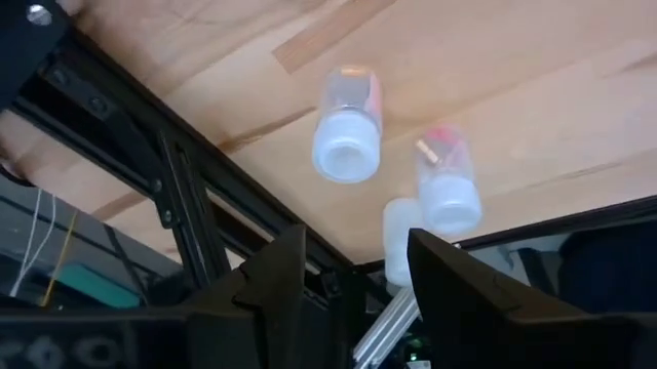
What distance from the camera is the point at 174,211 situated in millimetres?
231

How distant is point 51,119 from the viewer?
0.746ft

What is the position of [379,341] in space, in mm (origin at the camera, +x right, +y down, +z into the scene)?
(46, 145, 311)

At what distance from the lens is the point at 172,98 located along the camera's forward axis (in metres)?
0.23

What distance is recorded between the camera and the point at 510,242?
0.31m

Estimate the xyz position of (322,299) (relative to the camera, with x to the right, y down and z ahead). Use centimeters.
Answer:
(-0.8, 11.6, 34.4)

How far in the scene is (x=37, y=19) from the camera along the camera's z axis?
172mm

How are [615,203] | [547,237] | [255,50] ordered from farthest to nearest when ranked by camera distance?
[547,237]
[615,203]
[255,50]

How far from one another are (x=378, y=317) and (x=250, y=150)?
0.720 ft

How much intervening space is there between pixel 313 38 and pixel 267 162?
114mm

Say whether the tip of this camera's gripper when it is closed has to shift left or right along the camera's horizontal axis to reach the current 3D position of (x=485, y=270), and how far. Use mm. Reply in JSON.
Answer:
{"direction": "right", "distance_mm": 25}

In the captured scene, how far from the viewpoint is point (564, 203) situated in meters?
0.28

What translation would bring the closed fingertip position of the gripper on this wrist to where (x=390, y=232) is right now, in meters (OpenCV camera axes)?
(0.037, 0.016, 0.155)

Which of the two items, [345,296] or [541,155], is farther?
[345,296]

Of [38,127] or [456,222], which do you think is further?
[38,127]

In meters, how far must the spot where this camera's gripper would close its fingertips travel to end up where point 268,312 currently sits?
0.05

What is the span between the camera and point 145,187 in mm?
261

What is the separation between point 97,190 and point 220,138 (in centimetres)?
14.6

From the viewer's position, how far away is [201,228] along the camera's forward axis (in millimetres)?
235

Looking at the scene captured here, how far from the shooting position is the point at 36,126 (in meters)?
0.23

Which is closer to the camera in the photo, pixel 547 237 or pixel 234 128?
pixel 234 128

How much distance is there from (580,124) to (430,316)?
20.7 centimetres

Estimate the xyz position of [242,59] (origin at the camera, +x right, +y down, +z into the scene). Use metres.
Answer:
(-0.055, -0.080, 0.207)

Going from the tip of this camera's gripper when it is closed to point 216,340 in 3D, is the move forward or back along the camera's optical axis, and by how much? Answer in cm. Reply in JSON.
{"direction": "back", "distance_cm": 6.6}

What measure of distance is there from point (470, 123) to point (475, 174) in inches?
2.15

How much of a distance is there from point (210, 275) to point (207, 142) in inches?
3.98

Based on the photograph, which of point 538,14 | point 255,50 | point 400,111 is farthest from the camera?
point 400,111
